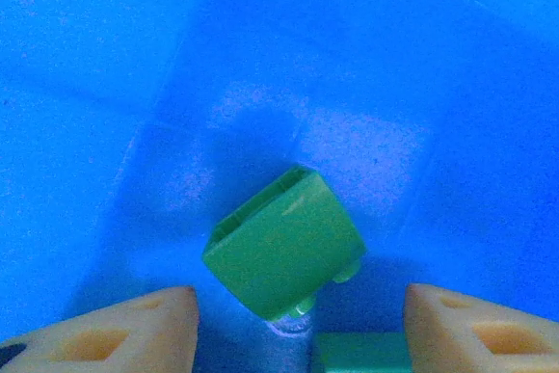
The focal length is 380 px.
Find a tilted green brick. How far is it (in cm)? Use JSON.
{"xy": [285, 255], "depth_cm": 8.7}
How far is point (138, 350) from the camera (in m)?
0.06
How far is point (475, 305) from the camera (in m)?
0.08
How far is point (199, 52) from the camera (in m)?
0.11
